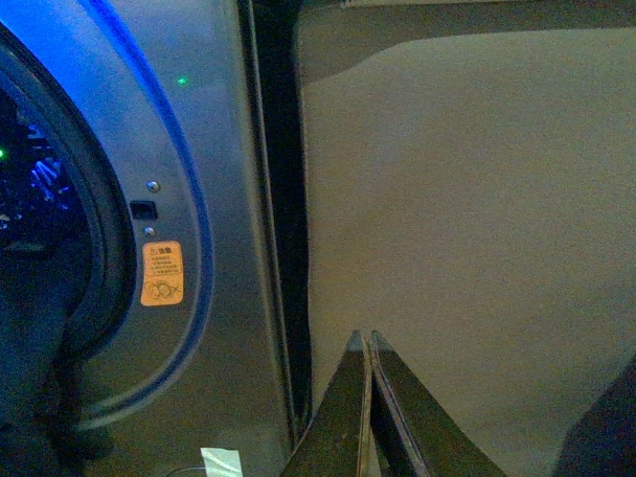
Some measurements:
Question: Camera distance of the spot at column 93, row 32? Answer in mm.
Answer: 249 millimetres.

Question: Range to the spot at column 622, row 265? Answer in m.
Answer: 0.327 metres.

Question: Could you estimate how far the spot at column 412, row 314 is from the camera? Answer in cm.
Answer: 37.0 centimetres.

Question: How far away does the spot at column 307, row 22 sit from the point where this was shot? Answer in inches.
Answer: 10.3 inches.

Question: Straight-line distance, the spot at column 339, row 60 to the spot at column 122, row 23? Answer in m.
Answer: 0.130 metres.

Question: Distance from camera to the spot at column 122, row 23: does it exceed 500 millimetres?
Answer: No.

